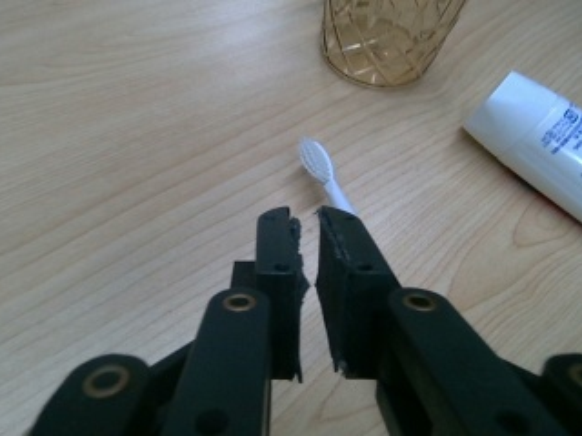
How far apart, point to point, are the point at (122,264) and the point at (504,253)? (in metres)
Roughly 0.179 metres.
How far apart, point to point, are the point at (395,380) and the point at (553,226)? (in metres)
Roughly 0.180 metres.
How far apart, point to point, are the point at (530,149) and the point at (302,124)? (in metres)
Roughly 0.113 metres.
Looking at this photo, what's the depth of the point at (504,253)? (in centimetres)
Roughly 19.7 centimetres.
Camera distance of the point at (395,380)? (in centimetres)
Roughly 7.3 centimetres.
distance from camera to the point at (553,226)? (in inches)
Roughly 8.2 inches.
